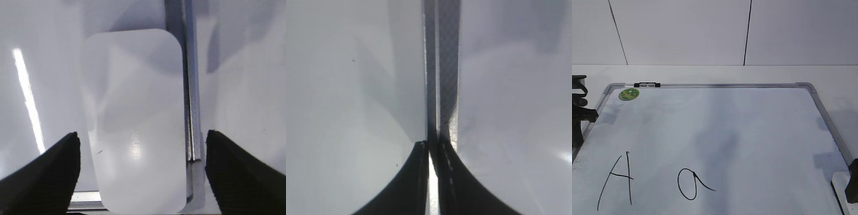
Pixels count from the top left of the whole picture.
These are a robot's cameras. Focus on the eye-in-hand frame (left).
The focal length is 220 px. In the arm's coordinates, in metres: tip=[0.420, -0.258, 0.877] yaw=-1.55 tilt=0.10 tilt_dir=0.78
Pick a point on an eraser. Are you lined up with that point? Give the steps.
Eraser: pixel (134, 120)
Going straight down, the gripper lands at: (143, 131)
Gap right in the picture ~ -0.006 m
Gap up in the picture ~ 0.007 m
Picture right, in the arm's axes = (cos(yaw), sin(yaw)) = (cos(-1.55), sin(-1.55)) = (0.021, -1.000)
Picture up, in the arm's axes = (-sin(yaw), cos(yaw)) = (1.000, 0.021)
Move = gap right * picture right + gap up * picture up = -0.006 * (0.021, -1.000) + 0.007 * (1.000, 0.021) = (0.007, 0.006) m
Goal = tip + move = (0.420, -0.258) + (0.007, 0.006) = (0.427, -0.252) m
Distance to move = sqrt(0.007**2 + 0.006**2) = 0.009 m
Lined up (within 0.02 m)? 0.009 < 0.02, so yes
